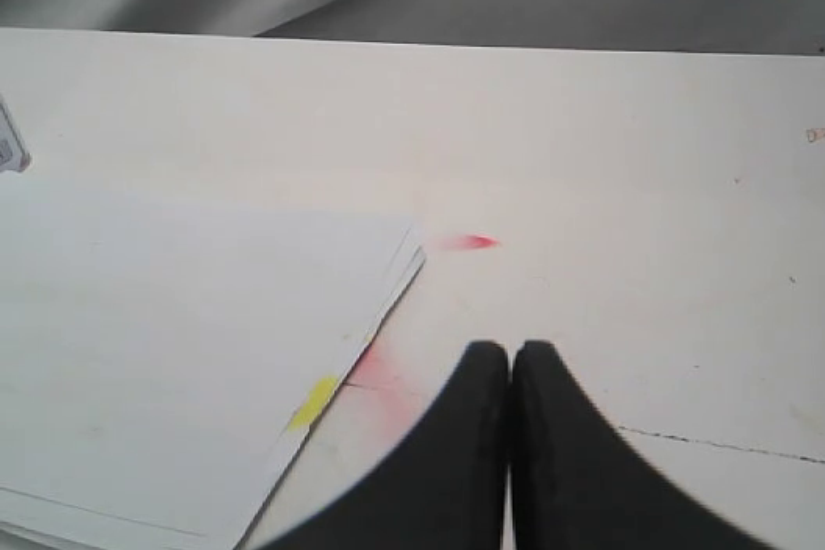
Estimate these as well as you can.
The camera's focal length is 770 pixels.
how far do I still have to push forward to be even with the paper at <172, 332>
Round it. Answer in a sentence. Along the gripper's pointing direction, the paper at <172, 332> lies ahead of the fingertips by 25 cm.
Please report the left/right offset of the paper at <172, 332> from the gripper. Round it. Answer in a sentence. To line the gripper up with the paper at <172, 332>, it needs to move 17 cm to the left.
